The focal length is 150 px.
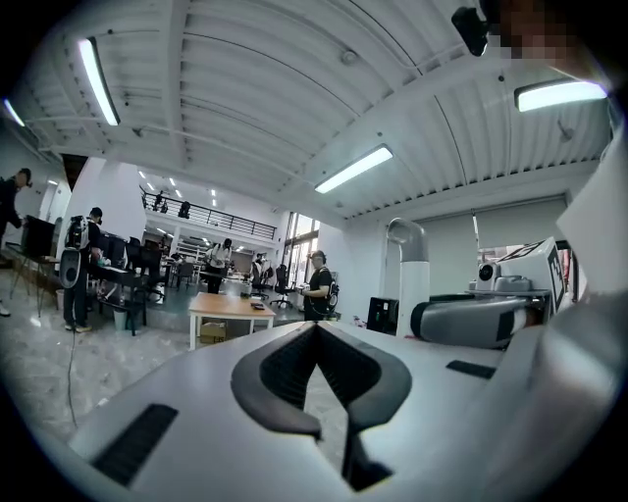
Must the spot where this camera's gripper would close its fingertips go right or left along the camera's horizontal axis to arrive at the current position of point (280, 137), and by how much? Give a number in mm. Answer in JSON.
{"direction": "left", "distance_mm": 431}

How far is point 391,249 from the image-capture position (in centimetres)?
303.6

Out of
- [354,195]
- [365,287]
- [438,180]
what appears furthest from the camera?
[365,287]

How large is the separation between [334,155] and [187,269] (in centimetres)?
445.9

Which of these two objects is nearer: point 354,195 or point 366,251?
point 354,195

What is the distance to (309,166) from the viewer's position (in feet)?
6.79

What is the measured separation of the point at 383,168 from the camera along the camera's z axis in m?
1.90

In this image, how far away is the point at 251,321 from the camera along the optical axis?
7.961 ft

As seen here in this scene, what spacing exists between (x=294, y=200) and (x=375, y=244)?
6.720ft

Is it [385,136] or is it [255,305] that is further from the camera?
[255,305]

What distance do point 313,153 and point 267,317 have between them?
7.429ft

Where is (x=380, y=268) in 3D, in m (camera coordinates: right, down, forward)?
(1.439, 0.424, 3.012)

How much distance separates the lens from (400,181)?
6.943 ft

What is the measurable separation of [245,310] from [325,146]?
2.34 metres

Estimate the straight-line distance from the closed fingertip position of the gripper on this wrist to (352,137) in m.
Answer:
2.00

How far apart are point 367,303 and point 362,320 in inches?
15.59

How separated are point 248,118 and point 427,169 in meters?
2.44

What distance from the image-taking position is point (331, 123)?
1351 millimetres

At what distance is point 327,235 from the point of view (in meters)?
4.60

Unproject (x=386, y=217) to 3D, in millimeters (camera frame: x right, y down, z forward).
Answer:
(1600, -691, 3030)

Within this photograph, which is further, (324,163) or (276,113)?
(324,163)

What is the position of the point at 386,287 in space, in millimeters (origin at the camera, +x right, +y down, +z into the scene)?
(1560, 845, 2934)

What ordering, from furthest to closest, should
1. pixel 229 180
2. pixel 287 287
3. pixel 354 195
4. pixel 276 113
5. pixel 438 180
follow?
1. pixel 287 287
2. pixel 354 195
3. pixel 229 180
4. pixel 438 180
5. pixel 276 113

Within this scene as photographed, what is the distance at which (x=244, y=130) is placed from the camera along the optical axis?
147.1 centimetres

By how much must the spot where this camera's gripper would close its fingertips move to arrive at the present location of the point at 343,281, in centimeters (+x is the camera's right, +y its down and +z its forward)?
(77.7, 80.6, 359.5)

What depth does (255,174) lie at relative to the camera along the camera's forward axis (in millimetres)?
2380

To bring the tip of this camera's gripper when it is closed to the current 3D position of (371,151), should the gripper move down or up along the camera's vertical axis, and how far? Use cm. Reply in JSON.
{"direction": "up", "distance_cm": 106.1}
